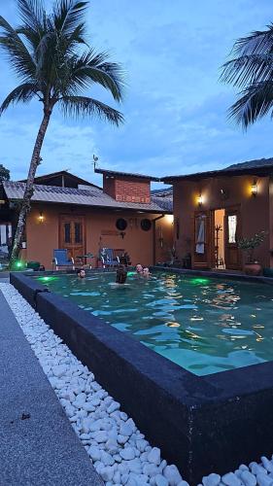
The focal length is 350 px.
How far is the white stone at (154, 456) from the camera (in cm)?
195.8
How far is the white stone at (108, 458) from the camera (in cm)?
196.2
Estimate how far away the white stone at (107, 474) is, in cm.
183.5
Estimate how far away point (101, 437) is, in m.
2.174
